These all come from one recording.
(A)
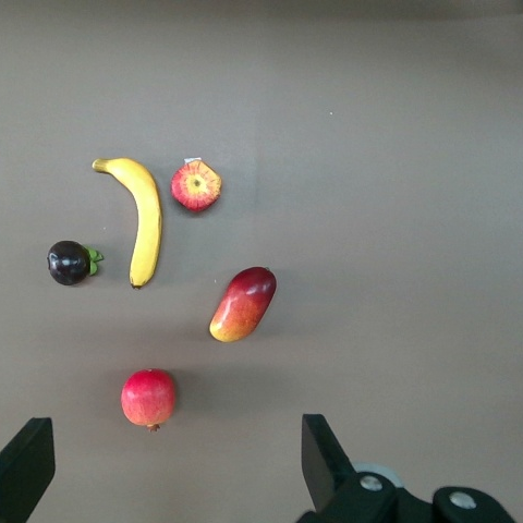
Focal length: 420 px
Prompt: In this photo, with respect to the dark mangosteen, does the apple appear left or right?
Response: Right

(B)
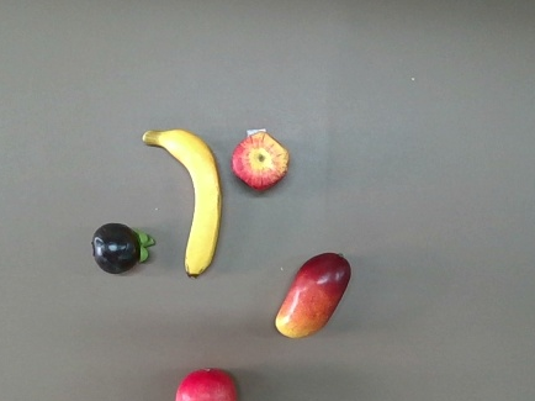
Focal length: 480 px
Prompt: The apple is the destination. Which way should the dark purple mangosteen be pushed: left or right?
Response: Right

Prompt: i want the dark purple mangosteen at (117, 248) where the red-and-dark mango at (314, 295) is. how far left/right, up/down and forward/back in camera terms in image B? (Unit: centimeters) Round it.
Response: 24 cm right, 6 cm down, 1 cm forward

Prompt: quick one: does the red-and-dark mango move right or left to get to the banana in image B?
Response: Left

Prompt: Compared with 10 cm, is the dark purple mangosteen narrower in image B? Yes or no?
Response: Yes

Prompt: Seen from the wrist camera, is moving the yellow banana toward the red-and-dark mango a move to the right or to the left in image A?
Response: Right

